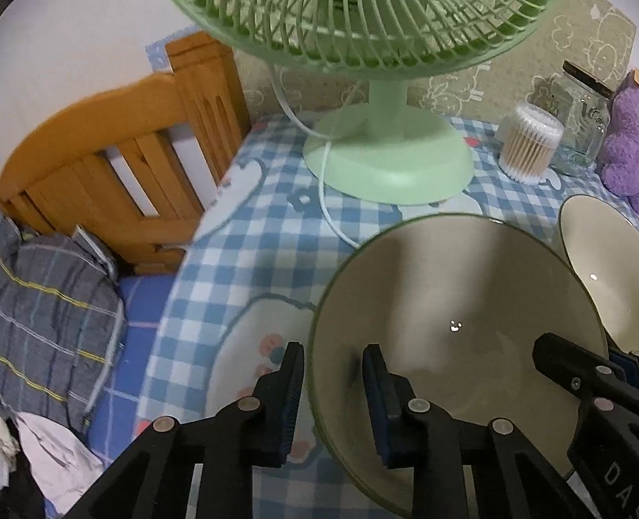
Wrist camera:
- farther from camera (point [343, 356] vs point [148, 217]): point [148, 217]
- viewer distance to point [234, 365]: 154 mm
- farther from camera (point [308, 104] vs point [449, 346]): point [308, 104]
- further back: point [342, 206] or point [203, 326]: point [342, 206]
